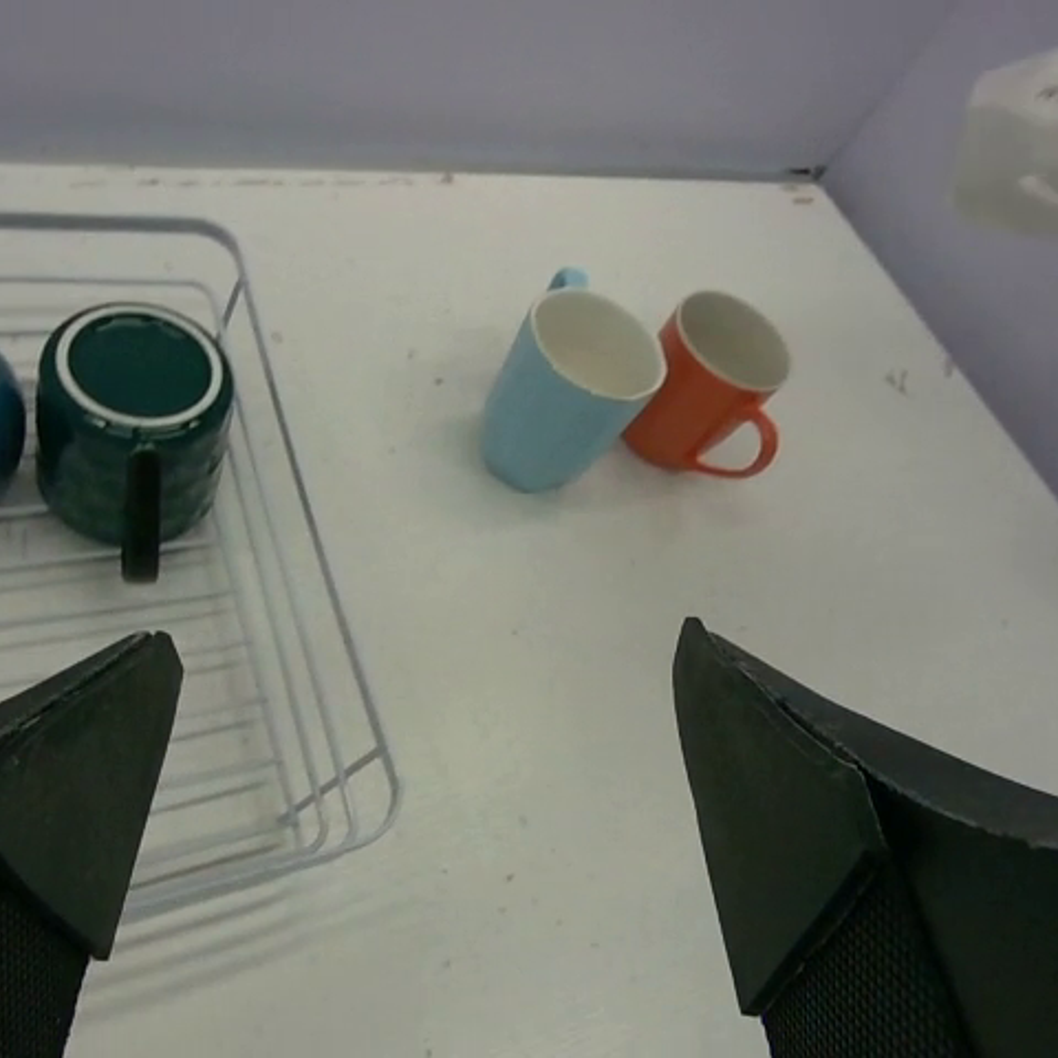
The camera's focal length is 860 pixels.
(1) If the orange mug and the dark teal cup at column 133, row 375 are sorted by x with reverse=True, which ends up last, the dark teal cup or the orange mug?
Solution: the dark teal cup
(2) If this photo is mirrored horizontally, which side of the dark teal cup will the orange mug be on, right or left?
Solution: left
